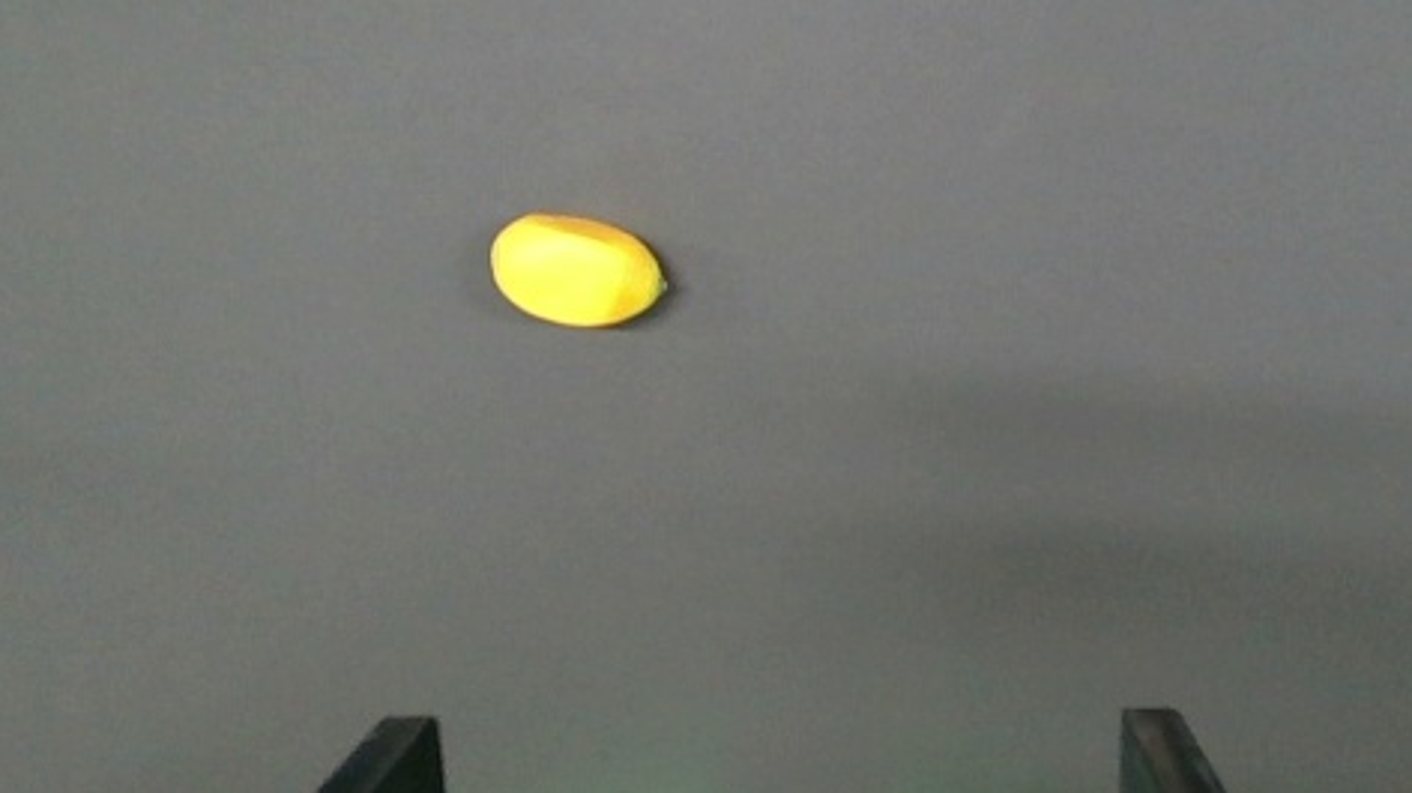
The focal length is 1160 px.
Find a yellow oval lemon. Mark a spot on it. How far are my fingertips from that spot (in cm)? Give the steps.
Where the fingertips would meet: at (771, 716), depth ≈ 16.3 cm
Yellow oval lemon: at (575, 273), depth ≈ 56.7 cm
Forward = object depth − fingertip depth = 56.7 − 16.3 = 40.4 cm
Right of the fingertips ≈ -12.6 cm
Down from the fingertips ≈ -8.7 cm
Straight-line distance = √(forward² + right² + down²) = √(40.4² + (-12.6)² + (-8.7)²) = 43.2 cm
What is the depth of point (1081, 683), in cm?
65.2
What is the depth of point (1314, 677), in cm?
64.9
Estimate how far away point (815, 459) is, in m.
0.617
